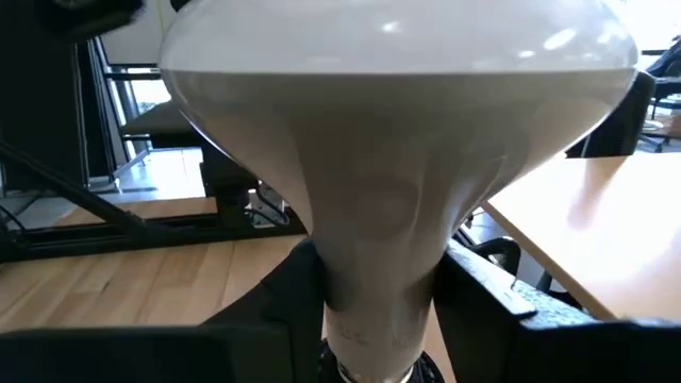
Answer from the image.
**Question:** you need to point at the bulb at <379, 101> - up or down in your camera picture?
A. down
B. up
**Answer:** B

**Question:** How far sideways must you move the gripper to be aligned with the bulb at <379, 101>?
**Answer:** left: 0.6 centimeters

